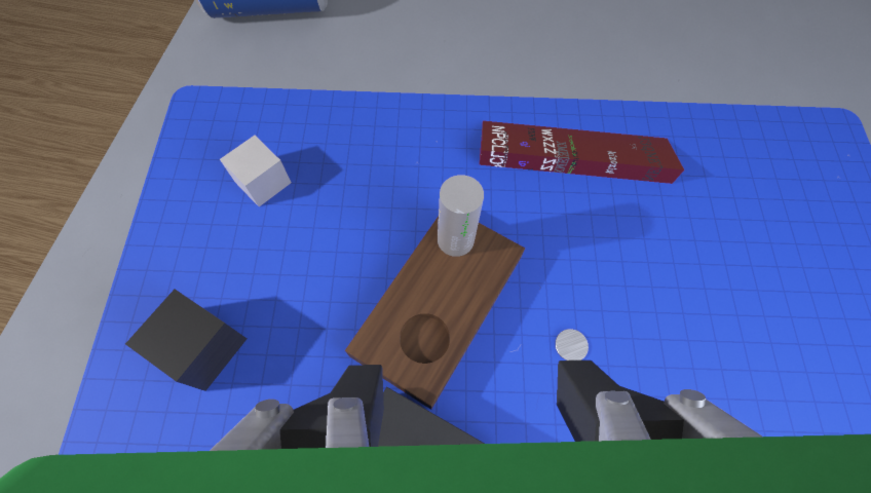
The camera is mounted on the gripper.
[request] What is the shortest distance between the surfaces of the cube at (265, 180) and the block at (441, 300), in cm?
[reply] 12.2
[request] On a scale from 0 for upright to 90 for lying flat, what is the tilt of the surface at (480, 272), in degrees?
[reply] 90
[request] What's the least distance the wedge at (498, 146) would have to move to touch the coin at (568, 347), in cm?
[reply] 13.2
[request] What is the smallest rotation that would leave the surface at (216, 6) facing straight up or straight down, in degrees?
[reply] 79
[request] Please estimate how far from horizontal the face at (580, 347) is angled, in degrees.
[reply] 0
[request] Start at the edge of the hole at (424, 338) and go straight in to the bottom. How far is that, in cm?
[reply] 0.9
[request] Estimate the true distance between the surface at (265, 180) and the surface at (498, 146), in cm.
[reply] 18.3
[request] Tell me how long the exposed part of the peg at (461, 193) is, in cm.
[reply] 6.5
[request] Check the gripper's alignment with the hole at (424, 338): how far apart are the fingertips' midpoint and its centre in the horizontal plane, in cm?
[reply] 6.0
